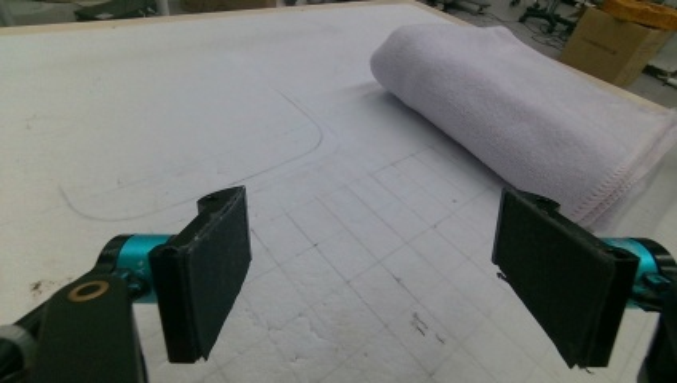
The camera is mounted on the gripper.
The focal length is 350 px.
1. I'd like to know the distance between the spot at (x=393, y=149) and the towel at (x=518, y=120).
7.5 cm
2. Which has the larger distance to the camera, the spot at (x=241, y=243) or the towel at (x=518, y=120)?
The towel at (x=518, y=120)
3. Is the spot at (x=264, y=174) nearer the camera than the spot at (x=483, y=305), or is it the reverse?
The spot at (x=483, y=305)
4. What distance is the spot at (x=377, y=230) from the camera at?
17.1 cm
